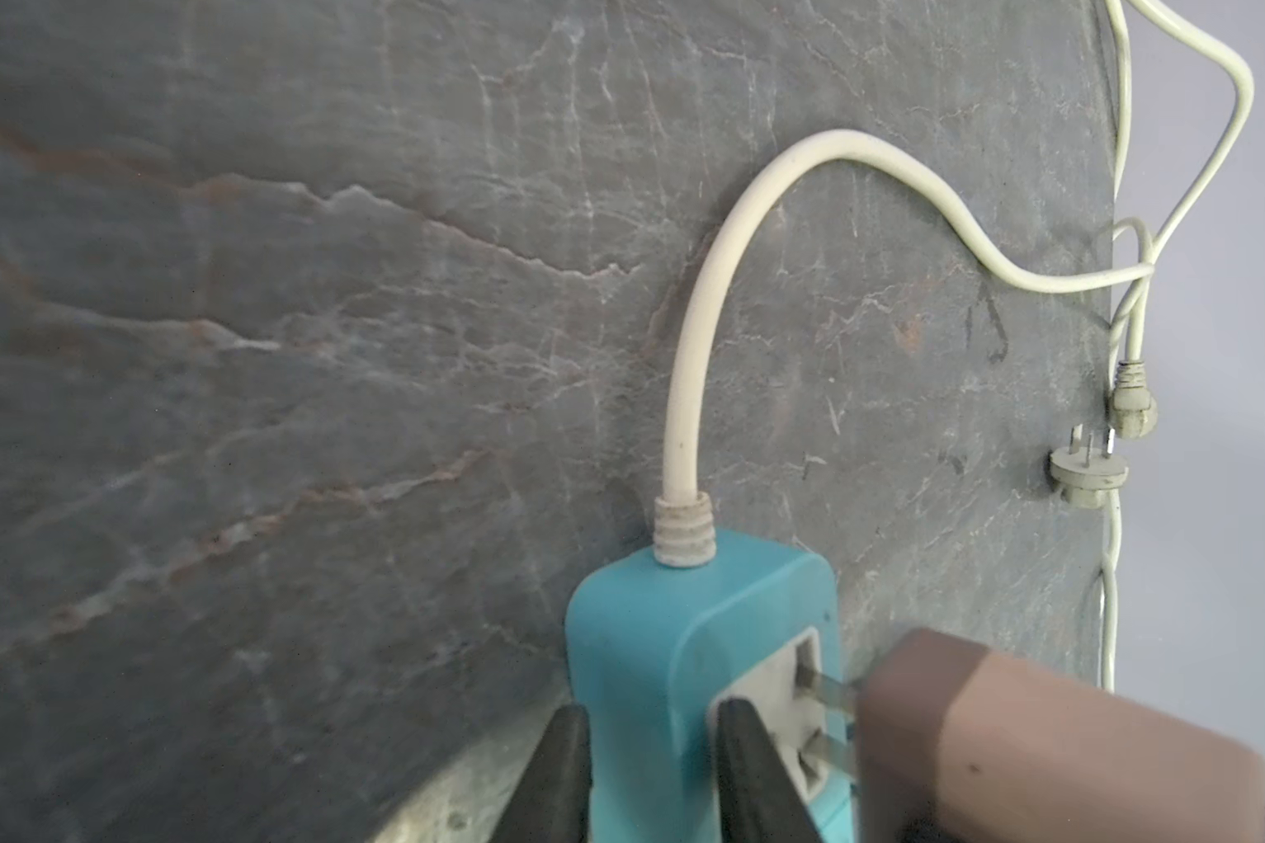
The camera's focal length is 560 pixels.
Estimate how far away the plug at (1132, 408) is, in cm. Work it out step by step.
Actual span: about 5.1 cm
Edge pixels: (1132, 360), (1132, 438)
Span in pixels = 438 - 360 = 78 px
Depth = focal length * actual span / span in pixels = 560 * 5.1 / 78 = 36.6 cm
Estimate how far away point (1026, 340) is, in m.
0.280
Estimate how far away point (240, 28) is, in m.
0.077
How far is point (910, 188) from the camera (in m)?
0.200
